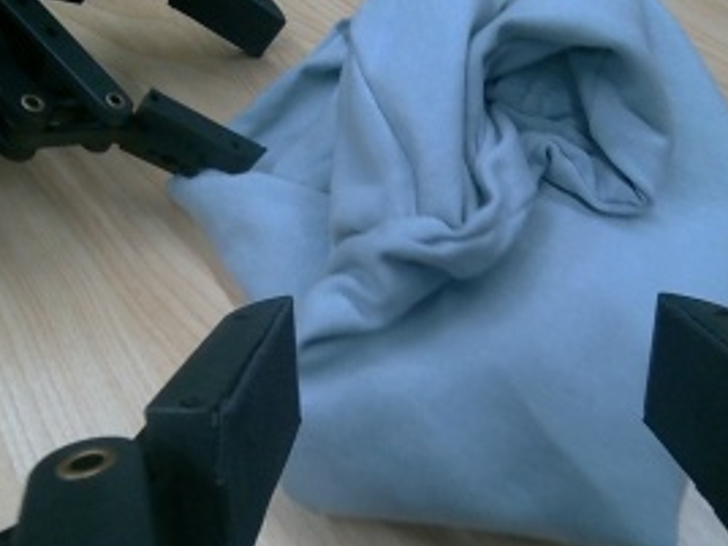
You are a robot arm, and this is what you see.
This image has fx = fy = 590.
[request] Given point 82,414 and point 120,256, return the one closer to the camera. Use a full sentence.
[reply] Of point 82,414 and point 120,256, the shallower in depth is point 82,414.
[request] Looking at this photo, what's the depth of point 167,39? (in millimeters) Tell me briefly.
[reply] Judging by eye, point 167,39 is 268 millimetres from the camera.
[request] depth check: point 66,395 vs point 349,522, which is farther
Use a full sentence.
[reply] Between point 66,395 and point 349,522, the object deeper in the scene is point 66,395.
